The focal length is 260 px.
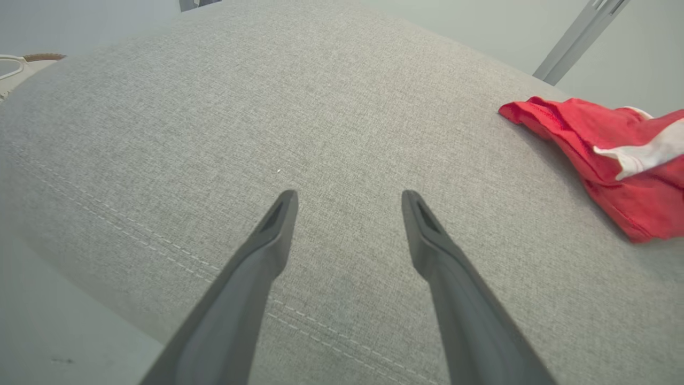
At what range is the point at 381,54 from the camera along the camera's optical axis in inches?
11.24

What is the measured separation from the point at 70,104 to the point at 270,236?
202 millimetres

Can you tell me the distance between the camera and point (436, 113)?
23.6cm

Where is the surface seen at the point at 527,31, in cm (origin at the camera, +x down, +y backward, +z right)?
(-36.6, -60.5, 44.3)

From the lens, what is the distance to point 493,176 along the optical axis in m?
0.203

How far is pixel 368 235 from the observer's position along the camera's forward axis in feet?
0.520

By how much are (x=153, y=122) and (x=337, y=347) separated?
0.594 feet

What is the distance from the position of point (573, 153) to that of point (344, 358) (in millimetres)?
233

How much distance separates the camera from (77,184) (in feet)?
0.492

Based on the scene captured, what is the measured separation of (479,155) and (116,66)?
29.8 cm

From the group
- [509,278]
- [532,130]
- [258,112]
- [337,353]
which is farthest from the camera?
[532,130]

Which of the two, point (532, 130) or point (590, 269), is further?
point (532, 130)

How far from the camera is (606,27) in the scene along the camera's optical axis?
0.549m

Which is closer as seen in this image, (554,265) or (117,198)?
(117,198)

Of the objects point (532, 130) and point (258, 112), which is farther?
point (532, 130)

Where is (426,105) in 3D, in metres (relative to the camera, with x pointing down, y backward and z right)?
(-0.073, -0.240, 0.078)

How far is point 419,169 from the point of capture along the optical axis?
7.55 inches

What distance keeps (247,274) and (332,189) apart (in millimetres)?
104

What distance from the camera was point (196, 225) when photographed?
0.483ft

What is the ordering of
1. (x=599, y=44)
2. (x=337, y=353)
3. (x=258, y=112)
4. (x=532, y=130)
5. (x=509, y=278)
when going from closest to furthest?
(x=337, y=353)
(x=509, y=278)
(x=258, y=112)
(x=532, y=130)
(x=599, y=44)

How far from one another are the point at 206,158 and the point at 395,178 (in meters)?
0.126

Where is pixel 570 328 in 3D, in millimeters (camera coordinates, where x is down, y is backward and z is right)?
(87, -150, 138)

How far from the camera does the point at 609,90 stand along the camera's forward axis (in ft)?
2.031
